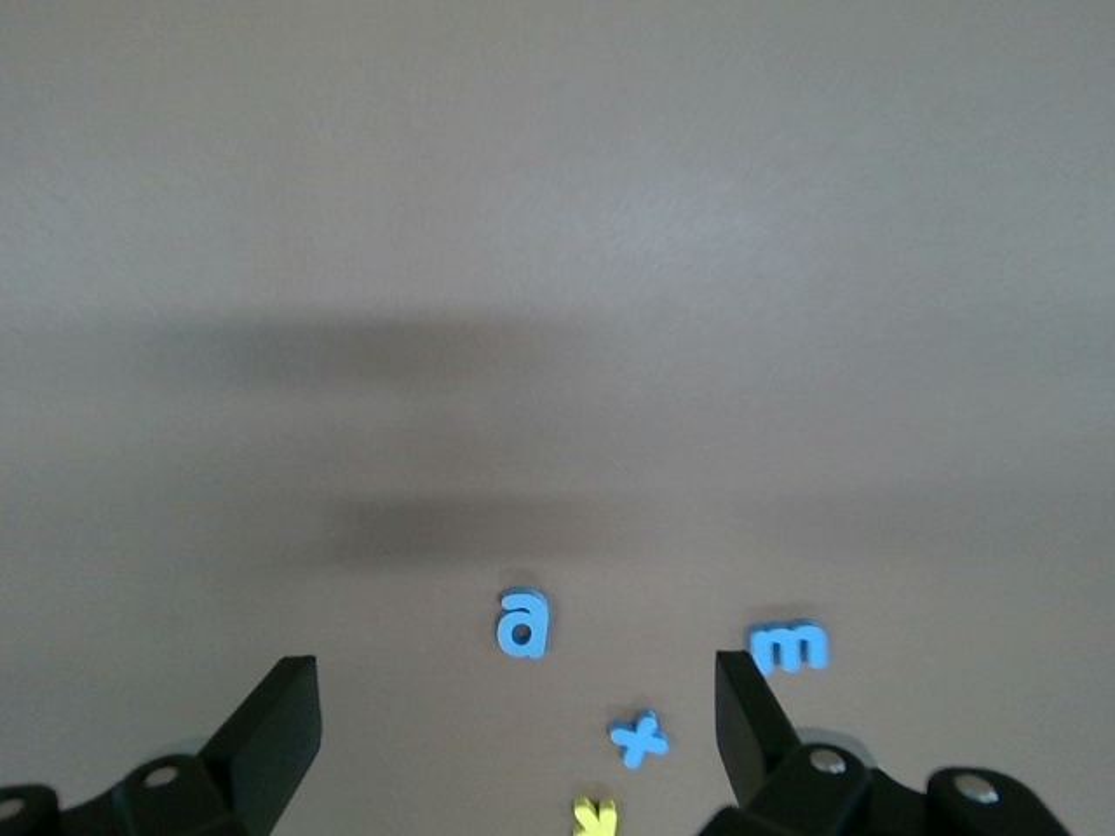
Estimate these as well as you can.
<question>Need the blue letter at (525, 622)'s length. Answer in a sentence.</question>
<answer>The real-world length of the blue letter at (525, 622) comes to approximately 1.4 inches.</answer>
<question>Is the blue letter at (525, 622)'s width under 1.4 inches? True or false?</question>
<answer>True.</answer>
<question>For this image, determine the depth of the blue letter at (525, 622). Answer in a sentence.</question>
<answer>The blue letter at (525, 622) lies at roughly 12.7 inches from the camera.</answer>
